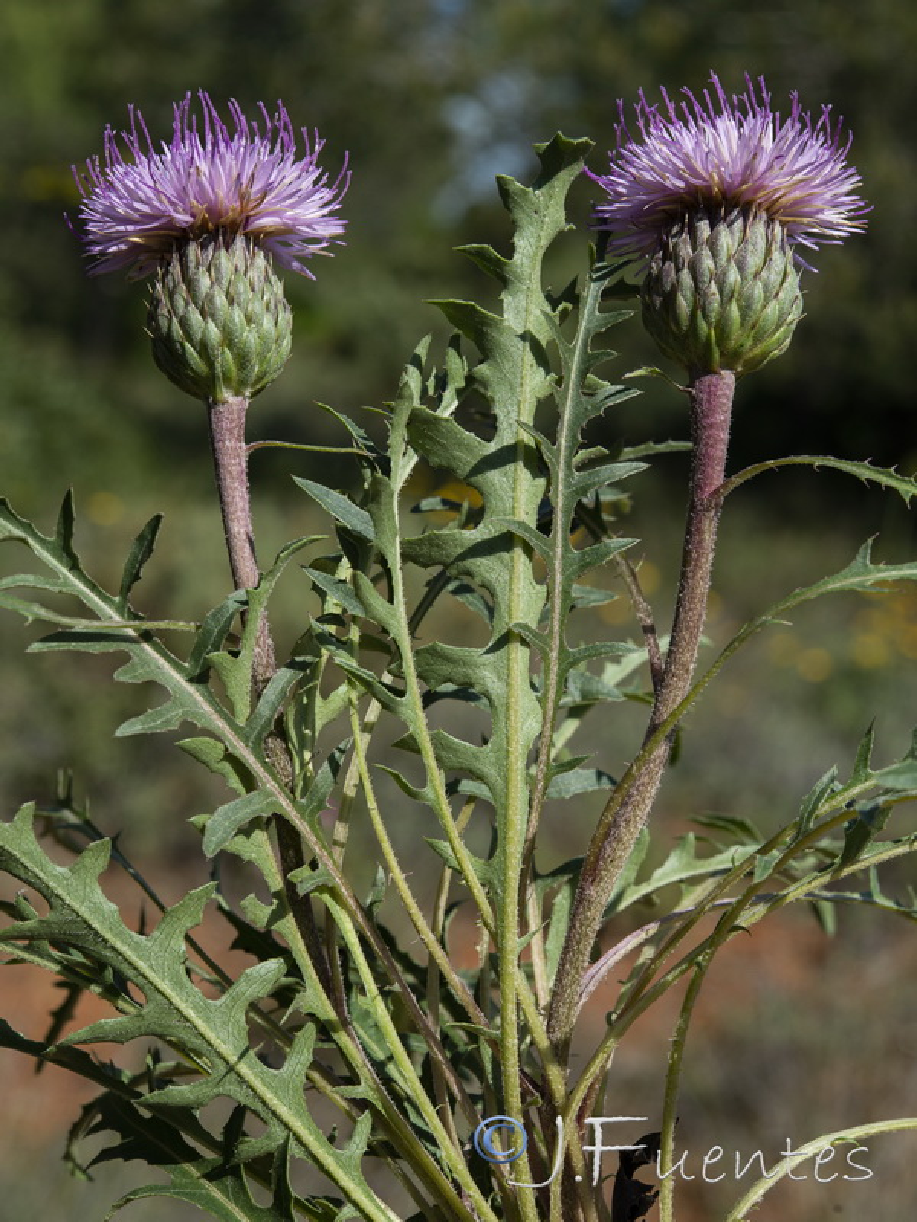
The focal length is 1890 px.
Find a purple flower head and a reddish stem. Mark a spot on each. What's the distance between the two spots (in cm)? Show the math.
Purple flower head: at (728, 170), depth: about 31.9 cm
Reddish stem: at (665, 701), depth: about 30.6 cm
Offset across the image: about 9.0 cm
Depth offset = 31.9 - 30.6 = 1.3 cm
Total distance = sqrt(offset across the image^2 + depth offset^2) = sqrt(9.0^2 + 1.3^2) = 9.1 cm
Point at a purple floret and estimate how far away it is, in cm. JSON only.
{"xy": [208, 191], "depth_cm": 33.0}
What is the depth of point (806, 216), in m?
0.333
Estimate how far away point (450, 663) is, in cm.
31.2
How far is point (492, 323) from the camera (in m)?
0.314
